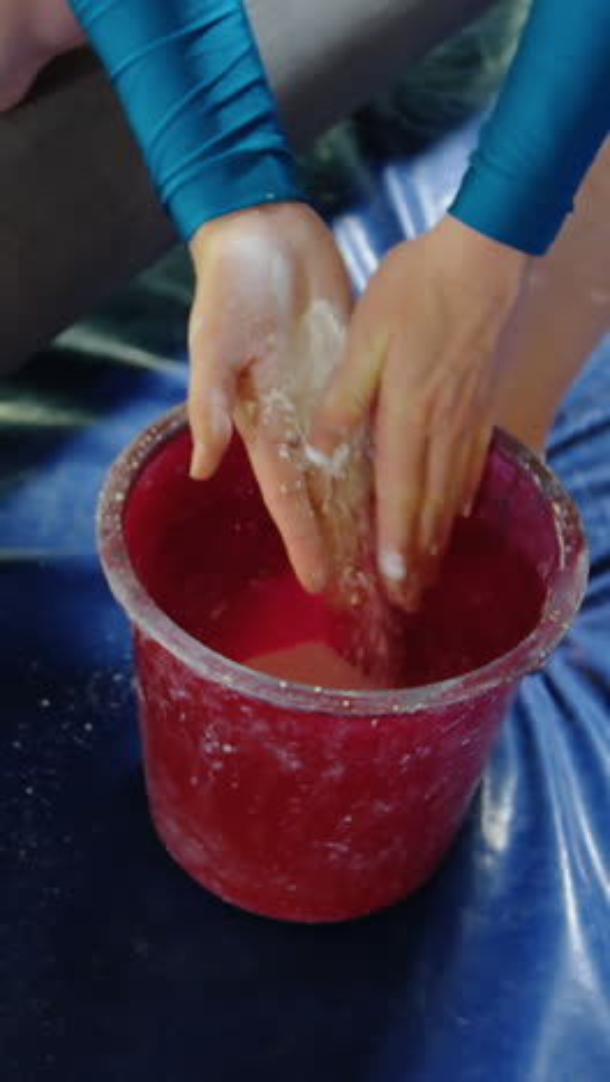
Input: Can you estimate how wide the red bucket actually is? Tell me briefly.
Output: 0.248 m, roughly.
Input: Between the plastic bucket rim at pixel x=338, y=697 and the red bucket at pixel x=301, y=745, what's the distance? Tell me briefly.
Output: That's roughly 0.052 m.
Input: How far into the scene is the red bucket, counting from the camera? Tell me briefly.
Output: Maybe 0.935 m.
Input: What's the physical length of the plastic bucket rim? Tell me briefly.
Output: I make the plastic bucket rim about 0.241 m.
